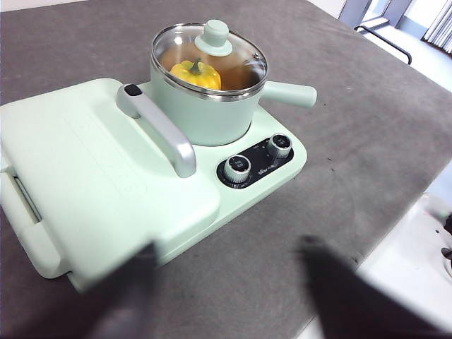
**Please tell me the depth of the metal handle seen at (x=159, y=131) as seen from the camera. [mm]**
350 mm

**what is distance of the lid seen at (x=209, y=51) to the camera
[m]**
0.397 m

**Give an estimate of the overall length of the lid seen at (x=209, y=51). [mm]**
152 mm

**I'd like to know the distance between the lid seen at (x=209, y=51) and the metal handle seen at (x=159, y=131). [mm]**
126 mm

